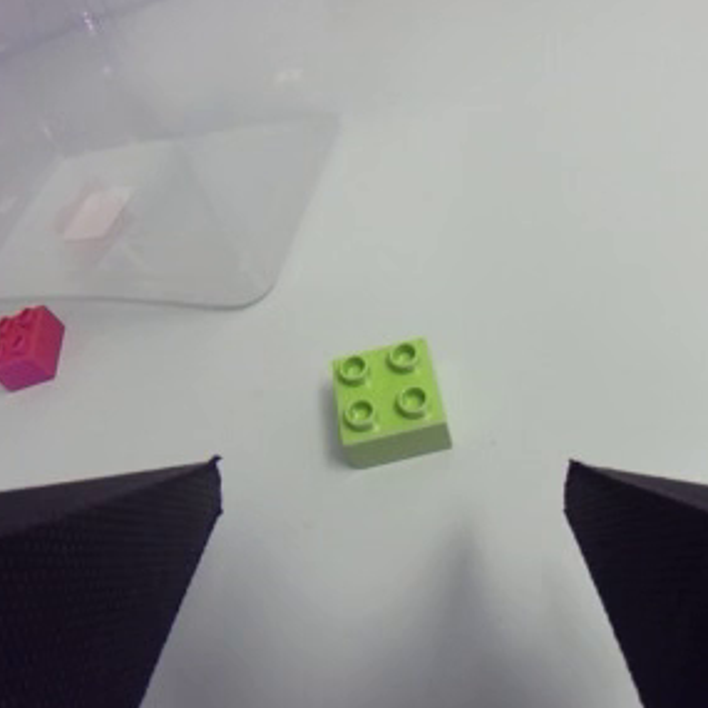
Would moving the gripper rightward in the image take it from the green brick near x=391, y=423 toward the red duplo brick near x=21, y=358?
No.
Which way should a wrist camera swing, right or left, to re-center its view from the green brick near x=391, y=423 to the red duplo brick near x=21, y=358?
Left.
